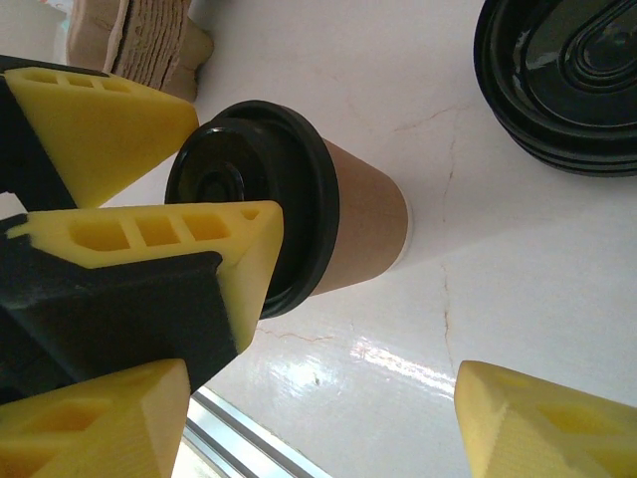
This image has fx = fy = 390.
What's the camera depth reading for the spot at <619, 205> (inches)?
6.1
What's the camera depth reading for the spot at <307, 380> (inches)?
10.3
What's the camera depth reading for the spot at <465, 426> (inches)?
3.5
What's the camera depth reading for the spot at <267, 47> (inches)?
11.7
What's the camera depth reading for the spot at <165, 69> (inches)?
12.0
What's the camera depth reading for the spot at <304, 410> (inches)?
10.3
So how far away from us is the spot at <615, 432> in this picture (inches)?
2.5
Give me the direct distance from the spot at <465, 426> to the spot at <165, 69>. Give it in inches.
12.6
